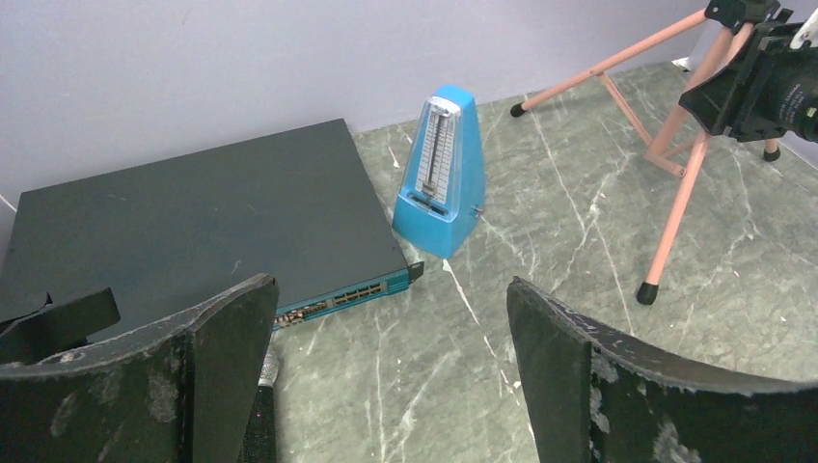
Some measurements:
The microphone is the target; the vertical direction the metronome needs to travel in the image is down.
Horizontal move in the image needed to bring the metronome to the microphone: left.
